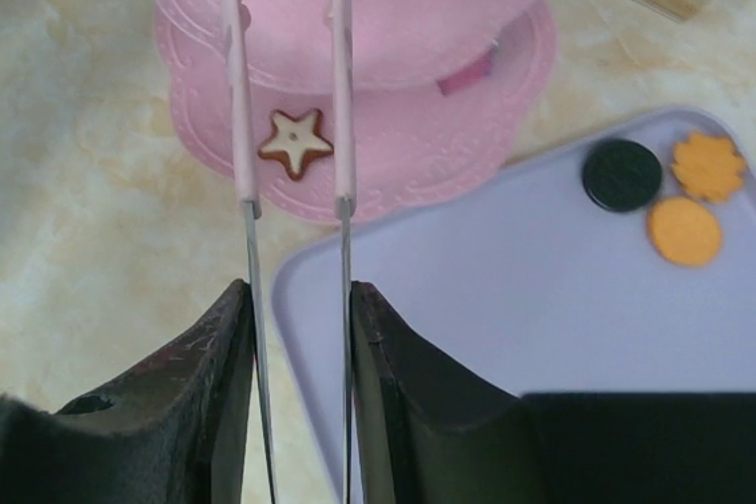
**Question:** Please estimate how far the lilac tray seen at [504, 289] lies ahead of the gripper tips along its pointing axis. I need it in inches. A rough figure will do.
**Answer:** ~4 in

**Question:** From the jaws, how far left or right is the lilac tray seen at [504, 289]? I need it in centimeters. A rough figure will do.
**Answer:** right 12 cm

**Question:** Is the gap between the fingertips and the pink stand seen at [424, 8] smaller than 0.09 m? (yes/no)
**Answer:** no

